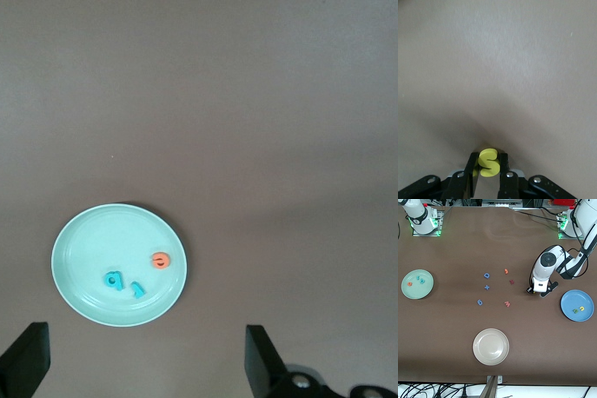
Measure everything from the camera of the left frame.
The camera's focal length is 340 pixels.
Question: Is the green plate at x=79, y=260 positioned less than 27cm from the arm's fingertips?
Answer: nope

